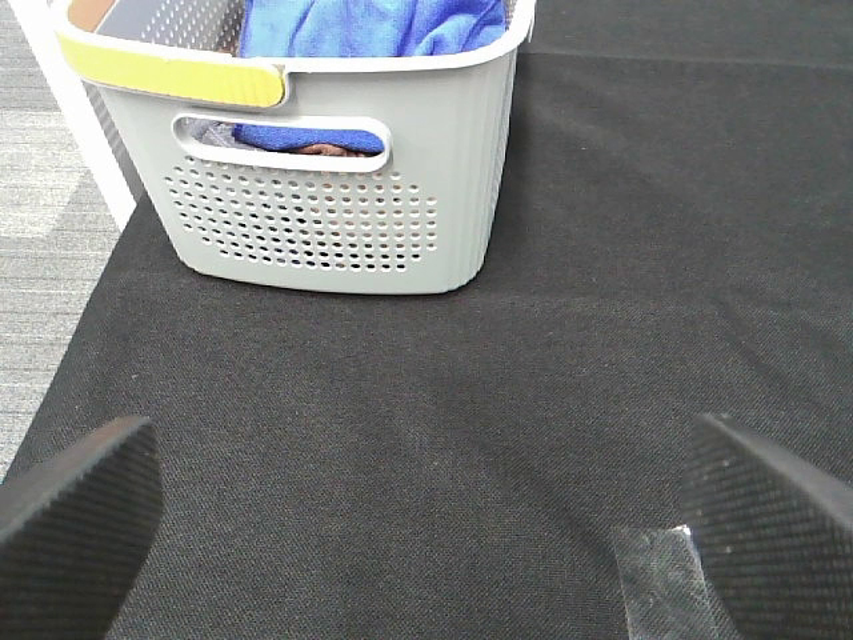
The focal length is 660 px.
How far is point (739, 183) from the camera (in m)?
0.540
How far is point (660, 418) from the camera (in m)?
0.401
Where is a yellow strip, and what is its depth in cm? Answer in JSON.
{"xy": [247, 86], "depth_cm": 32.5}
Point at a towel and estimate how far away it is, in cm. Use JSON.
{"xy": [280, 27], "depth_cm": 51.9}
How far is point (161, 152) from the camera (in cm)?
38.1
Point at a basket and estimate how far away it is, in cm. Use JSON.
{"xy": [395, 220], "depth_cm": 40.4}
